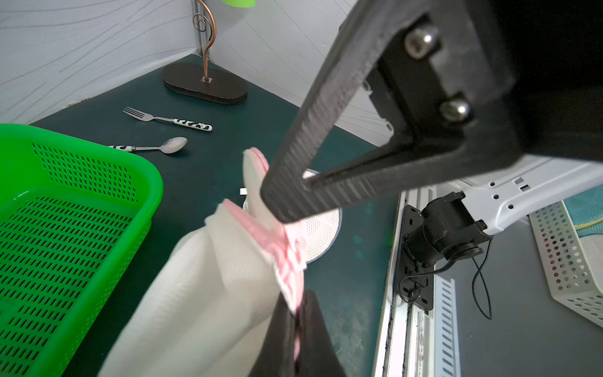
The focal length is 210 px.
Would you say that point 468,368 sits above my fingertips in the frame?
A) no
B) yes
A
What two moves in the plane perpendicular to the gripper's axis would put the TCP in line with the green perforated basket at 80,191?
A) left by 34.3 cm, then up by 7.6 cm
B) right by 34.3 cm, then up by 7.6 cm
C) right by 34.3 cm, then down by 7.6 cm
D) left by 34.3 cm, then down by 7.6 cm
D
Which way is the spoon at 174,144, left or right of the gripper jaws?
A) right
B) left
B
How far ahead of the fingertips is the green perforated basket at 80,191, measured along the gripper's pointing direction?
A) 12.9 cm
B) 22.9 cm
B
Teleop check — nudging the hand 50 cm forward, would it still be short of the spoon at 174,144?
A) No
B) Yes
A
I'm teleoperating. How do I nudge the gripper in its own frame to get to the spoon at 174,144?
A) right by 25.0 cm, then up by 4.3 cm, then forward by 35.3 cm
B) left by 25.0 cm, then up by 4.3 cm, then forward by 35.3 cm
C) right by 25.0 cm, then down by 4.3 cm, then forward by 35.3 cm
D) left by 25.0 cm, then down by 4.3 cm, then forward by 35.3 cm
D
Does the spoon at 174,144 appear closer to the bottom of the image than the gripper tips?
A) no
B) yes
A
